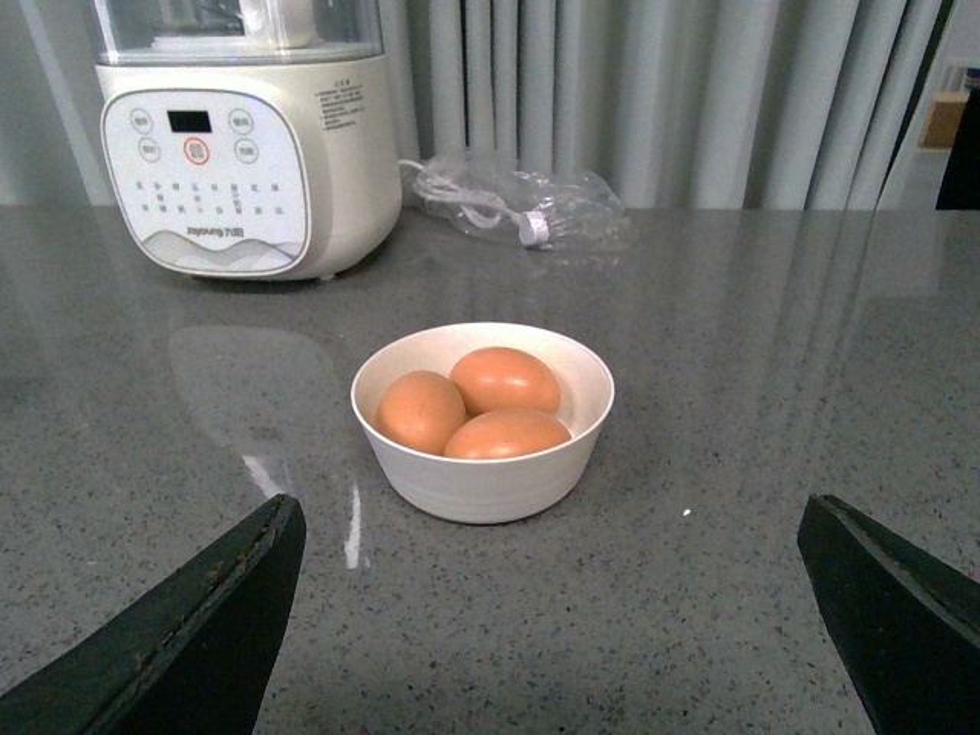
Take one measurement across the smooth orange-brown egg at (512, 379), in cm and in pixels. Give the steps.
Physical size ≈ 5.1 cm
Edge pixels: (454, 381), (556, 379)
Size in the image = √((556 − 454)² + (381 − 379)²) = 102 px
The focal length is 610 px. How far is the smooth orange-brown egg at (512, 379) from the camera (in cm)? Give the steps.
Depth = focal length × physical size ÷ size in the image = 610 × 5.1 ÷ 102 = 30.5 cm
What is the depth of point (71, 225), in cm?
68.0
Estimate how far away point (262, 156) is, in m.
0.423
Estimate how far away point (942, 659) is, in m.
0.072
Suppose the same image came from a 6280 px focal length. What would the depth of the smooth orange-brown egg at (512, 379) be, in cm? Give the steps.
Depth = focal length × physical size ÷ size in the image = 6280 × 5.1 ÷ 102 = 314.0 cm
